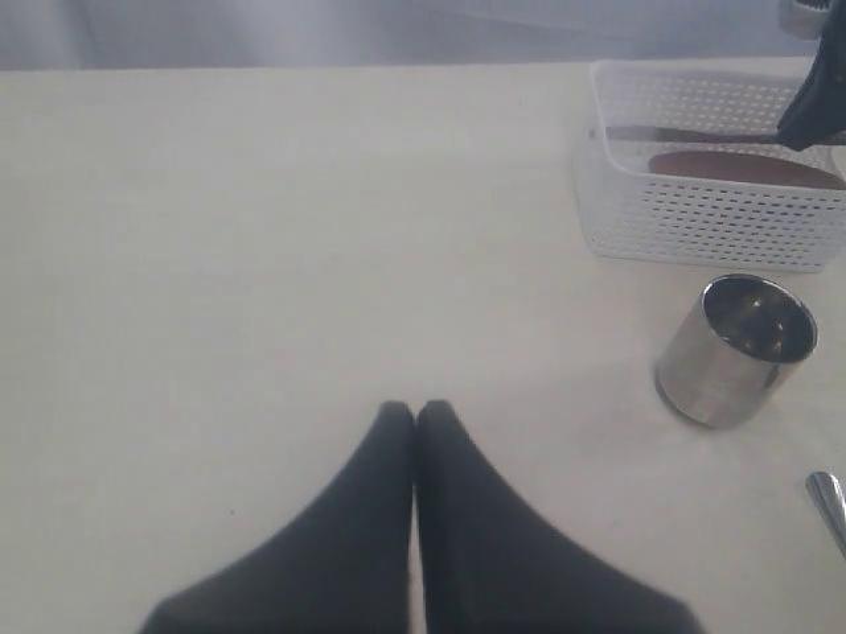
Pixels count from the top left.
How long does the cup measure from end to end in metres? ~0.096 metres
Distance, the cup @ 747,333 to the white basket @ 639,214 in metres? ~0.109 metres
